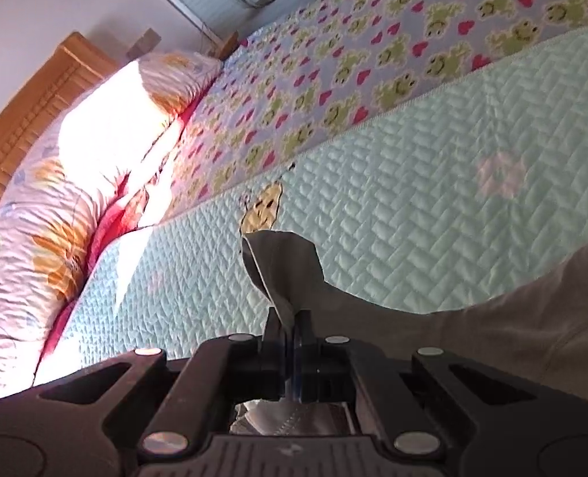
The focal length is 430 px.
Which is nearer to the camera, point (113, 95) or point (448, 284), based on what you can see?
point (448, 284)

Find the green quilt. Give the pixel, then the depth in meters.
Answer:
(436, 164), 0.411 meters

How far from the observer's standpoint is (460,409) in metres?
0.069

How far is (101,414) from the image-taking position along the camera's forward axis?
0.211ft

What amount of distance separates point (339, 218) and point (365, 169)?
0.070m

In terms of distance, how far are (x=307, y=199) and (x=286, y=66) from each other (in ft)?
1.630

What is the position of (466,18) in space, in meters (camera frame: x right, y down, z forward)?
(0.249, -0.314, 0.520)

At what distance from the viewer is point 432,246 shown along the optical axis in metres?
0.359

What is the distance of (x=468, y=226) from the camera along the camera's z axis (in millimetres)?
343

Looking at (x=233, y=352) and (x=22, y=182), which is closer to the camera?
(x=233, y=352)

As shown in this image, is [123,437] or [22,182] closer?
[123,437]

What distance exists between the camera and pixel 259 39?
1226 millimetres

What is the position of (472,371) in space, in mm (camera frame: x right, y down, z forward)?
(37, 28, 81)

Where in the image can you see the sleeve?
(281, 261)

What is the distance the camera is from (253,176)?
0.680m

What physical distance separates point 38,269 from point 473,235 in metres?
0.914

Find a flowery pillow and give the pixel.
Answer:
(34,245)

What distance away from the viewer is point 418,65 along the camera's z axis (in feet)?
1.775

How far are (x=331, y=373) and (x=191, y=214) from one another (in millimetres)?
713

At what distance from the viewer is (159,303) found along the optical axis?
2.147ft

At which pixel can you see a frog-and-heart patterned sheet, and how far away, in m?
(492, 4), 0.497 m
